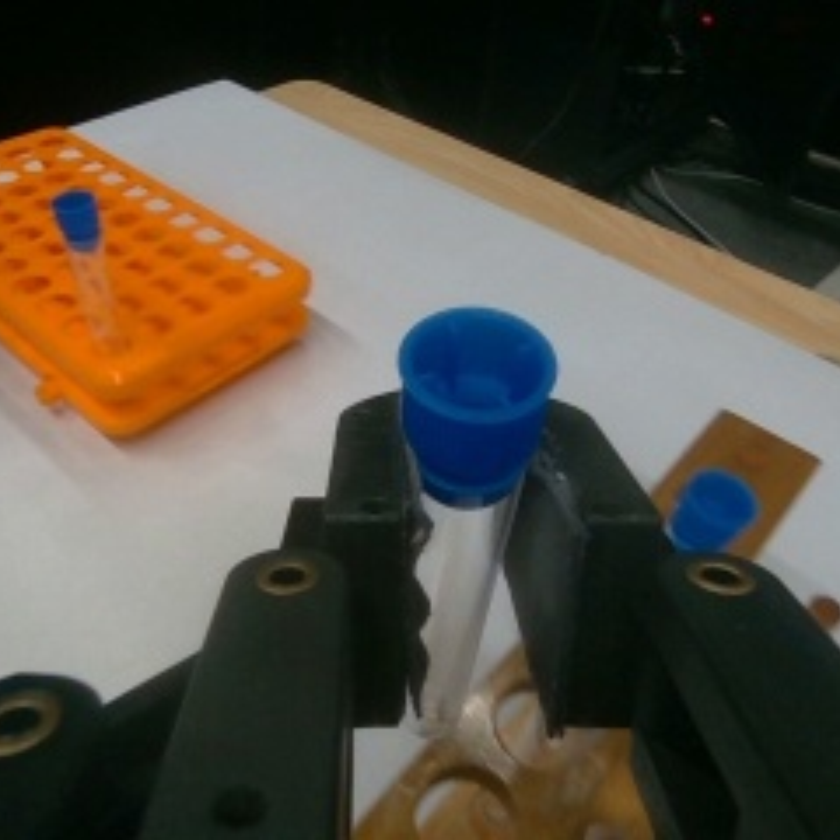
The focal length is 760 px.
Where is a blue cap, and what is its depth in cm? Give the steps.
Pixel: (715, 505)
Opposite edges: (684, 488), (733, 537)
Span in pixels = √((733 - 684)² + (537 - 488)²) = 69 px
True span ≈ 1.5 cm
Distance = focal length · true span / span in pixels = 760 · 1.5 / 69 = 16.5 cm
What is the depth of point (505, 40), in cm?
151.9
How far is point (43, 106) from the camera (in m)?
1.19
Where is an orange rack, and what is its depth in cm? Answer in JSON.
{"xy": [208, 288], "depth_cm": 36.6}
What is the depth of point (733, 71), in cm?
191.4
